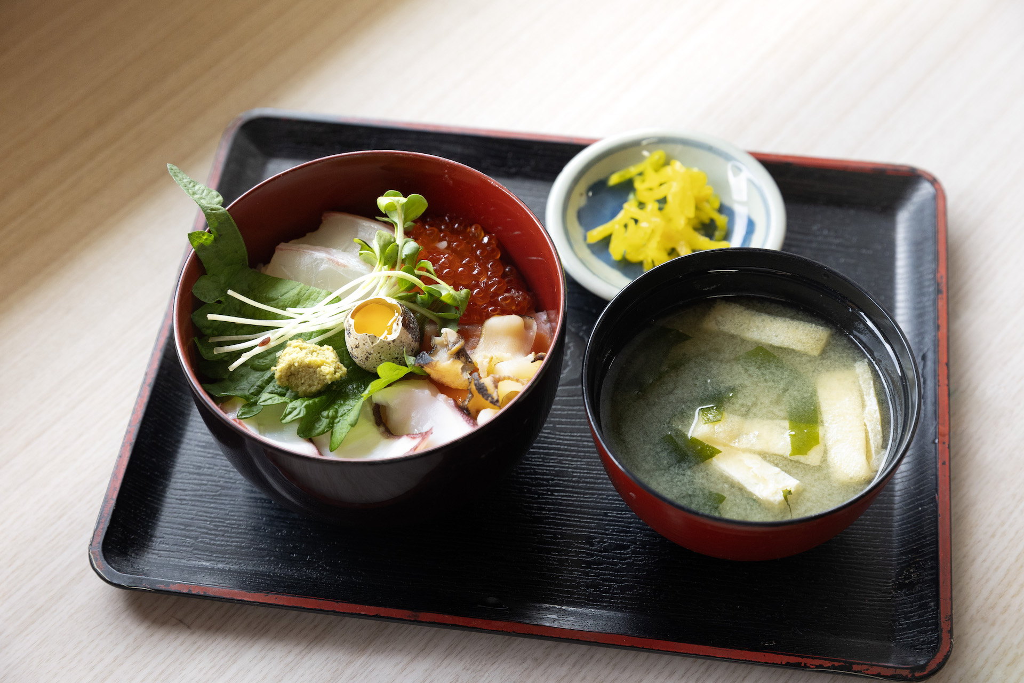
Operator: depth of the yellow pickled radish located at [662, 213]
[millimetres]
Robot: That's 455 mm.
Operator: depth of the blue and white dish located at [604, 201]
[millimetres]
Robot: That's 474 mm.
Operator: depth of the spot at pixel [592, 88]
[millimetres]
Robot: That's 530 mm.
Operator: depth of the spot at pixel [527, 151]
[millimetres]
Robot: That's 481 mm.
Operator: depth of the spot at pixel [17, 311]
[millimetres]
Robot: That's 463 mm.
Operator: depth of the spot at pixel [304, 225]
[millimetres]
Robot: That's 418 mm.
Operator: Between the blue and white dish located at [604, 201] and the yellow pickled radish located at [662, 213], how far is it in millimetres?
Robot: roughly 29 mm
Operator: Based on this photo, what's the distance between the spot at pixel [592, 88] and the spot at pixel [17, 311] in millimetres?
Robot: About 256 mm, straight-line.
